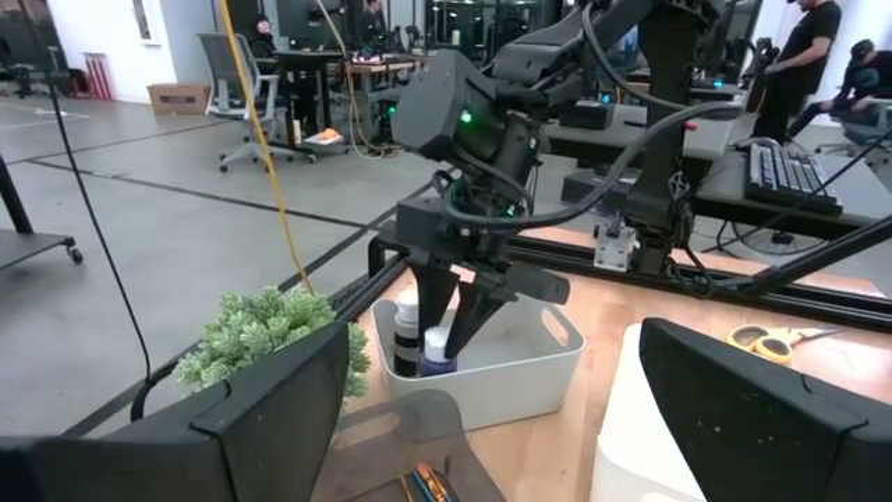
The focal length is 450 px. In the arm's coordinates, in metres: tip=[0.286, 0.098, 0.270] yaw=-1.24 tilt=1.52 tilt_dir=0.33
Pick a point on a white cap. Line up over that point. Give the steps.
White cap: at (438, 333)
Spot straight below the gripper: below the image
Error right in the image ~ -0.016 m
Error up in the image ~ 0.250 m
Image right, in the arm's axes = (cos(yaw), sin(yaw)) = (cos(-1.24), sin(-1.24)) = (0.325, -0.946)
Image up, in the arm's axes = (-sin(yaw), cos(yaw)) = (0.946, 0.325)
Move = error right * image right + error up * image up = -0.016 * (0.325, -0.946) + 0.250 * (0.946, 0.325) = (0.231, 0.096) m
Target = tip + move = (0.286, 0.098) + (0.231, 0.096) = (0.517, 0.194) m
Length of the move = sqrt(0.231**2 + 0.096**2) = 0.250 m
Lined up before moving (within 0.02 m)? 0.250 >= 0.02, so no
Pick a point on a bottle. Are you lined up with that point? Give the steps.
Bottle: at (438, 364)
Spot straight below the gripper: below the image
Error right in the image ~ -0.014 m
Error up in the image ~ 0.235 m
Image right, in the arm's axes = (cos(yaw), sin(yaw)) = (cos(-1.24), sin(-1.24)) = (0.325, -0.946)
Image up, in the arm's axes = (-sin(yaw), cos(yaw)) = (0.946, 0.325)
Move = error right * image right + error up * image up = -0.014 * (0.325, -0.946) + 0.235 * (0.946, 0.325) = (0.218, 0.090) m
Target = tip + move = (0.286, 0.098) + (0.218, 0.090) = (0.504, 0.188) m
Length of the move = sqrt(0.218**2 + 0.090**2) = 0.236 m
Lined up (within 0.02 m)? 0.236 >= 0.02, so no
